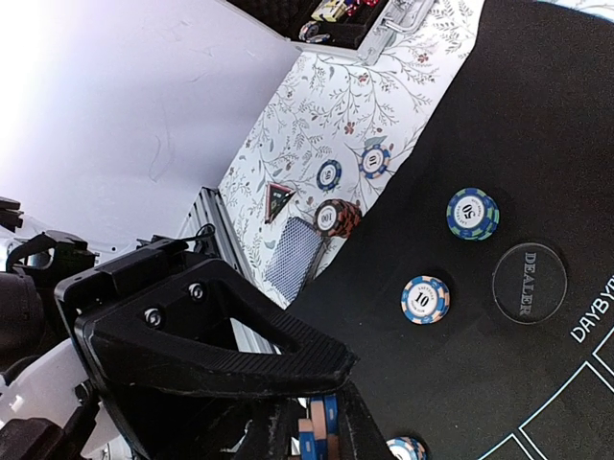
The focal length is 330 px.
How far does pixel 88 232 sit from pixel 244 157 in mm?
414

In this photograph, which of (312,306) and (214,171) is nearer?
(312,306)

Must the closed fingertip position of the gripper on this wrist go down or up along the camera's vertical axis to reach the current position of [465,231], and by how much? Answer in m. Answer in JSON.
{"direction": "up", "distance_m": 0.050}

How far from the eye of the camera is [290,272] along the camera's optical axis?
0.378 meters

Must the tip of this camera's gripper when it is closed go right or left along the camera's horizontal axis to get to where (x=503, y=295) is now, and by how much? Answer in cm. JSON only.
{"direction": "right", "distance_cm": 14.7}

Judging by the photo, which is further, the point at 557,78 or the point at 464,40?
the point at 464,40

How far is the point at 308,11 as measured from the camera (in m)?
0.477

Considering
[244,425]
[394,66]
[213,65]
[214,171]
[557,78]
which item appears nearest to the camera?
[244,425]

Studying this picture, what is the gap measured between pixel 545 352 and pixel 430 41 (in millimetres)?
341

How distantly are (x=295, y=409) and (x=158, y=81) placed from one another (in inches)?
23.73

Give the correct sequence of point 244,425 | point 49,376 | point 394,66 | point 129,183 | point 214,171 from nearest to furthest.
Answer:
point 49,376, point 244,425, point 394,66, point 129,183, point 214,171

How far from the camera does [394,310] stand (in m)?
0.287

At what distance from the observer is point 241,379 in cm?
7.9

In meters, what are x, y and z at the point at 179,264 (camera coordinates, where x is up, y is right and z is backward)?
(-0.015, -0.056, -0.133)

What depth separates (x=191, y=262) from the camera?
13.6cm

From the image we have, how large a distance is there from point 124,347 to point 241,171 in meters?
0.521

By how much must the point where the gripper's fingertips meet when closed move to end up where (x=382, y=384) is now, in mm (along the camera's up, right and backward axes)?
(-93, 67, -181)

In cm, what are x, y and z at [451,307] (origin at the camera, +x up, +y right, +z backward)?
(-6.5, 11.8, -24.9)

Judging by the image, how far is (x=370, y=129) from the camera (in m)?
0.365

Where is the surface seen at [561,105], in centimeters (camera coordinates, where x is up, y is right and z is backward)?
(10.0, 20.6, -19.8)

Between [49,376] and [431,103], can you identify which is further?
[431,103]

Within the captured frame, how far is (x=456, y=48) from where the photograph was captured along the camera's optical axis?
29.4cm

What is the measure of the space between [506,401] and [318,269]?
24.2cm

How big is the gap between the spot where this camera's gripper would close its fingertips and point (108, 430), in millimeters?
93

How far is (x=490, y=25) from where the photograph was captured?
24.6 centimetres

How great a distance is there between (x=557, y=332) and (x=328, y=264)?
238 mm

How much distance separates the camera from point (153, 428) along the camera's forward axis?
0.326 feet
